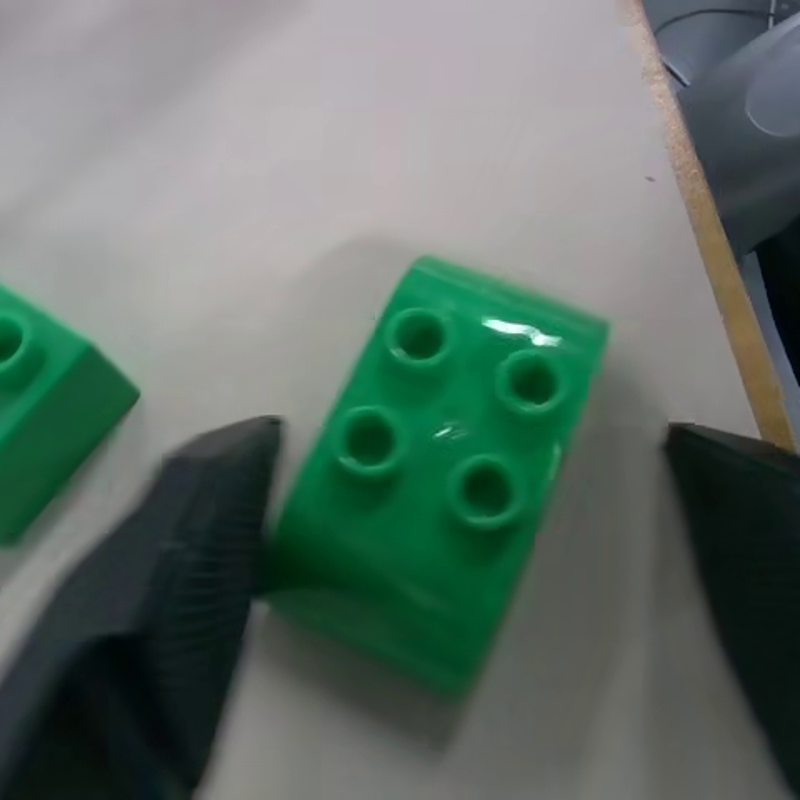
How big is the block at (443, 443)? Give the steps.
Actual span: about 5.4 cm
Edges: (357, 647), (510, 285)
Apparent span = sqrt((510 - 357)^2 + (647 - 285)^2) = 393 px
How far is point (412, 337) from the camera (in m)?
0.092
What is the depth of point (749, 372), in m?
0.103
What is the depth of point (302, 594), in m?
0.086
